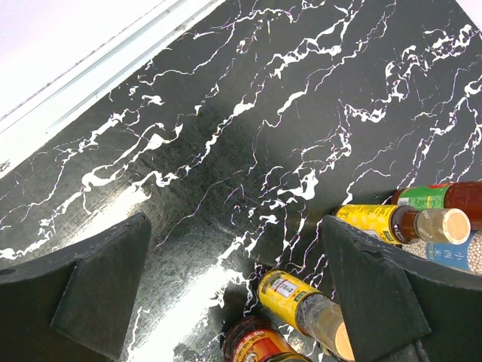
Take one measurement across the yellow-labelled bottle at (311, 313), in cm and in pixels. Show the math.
Real span ≈ 3.3 cm
Edges: (300, 330), (323, 296)
Span in pixels = √((323 - 300)² + (330 - 296)²) = 41 px
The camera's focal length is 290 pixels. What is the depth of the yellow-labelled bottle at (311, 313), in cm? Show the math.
Depth = focal length × real span / span in pixels = 290 × 3.3 / 41 = 23.3 cm
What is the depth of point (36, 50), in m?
0.289
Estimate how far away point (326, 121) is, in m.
0.381
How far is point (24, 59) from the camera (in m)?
0.286
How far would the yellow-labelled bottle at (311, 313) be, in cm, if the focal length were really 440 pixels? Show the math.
Depth = focal length × real span / span in pixels = 440 × 3.3 / 41 = 35.4 cm
